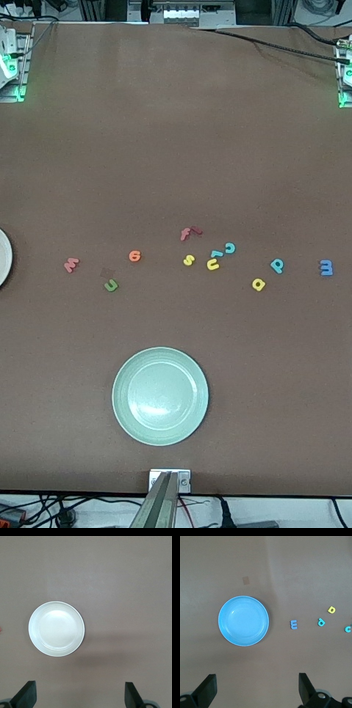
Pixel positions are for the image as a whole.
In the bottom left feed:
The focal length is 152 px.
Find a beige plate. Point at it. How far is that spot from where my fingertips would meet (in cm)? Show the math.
Where the fingertips would meet: at (82, 685), depth ≈ 16.4 cm
Beige plate: at (56, 628), depth ≈ 55.5 cm
Forward = object depth − fingertip depth = 55.5 − 16.4 = 39.1 cm
Right of the fingertips ≈ -12.0 cm
Down from the fingertips ≈ -6.6 cm
Distance = √(forward² + right² + down²) = √(39.1² + (-12.0)² + (-6.6)²) = 41.4 cm
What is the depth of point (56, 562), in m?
0.524
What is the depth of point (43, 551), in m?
0.518
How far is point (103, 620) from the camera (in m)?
0.557
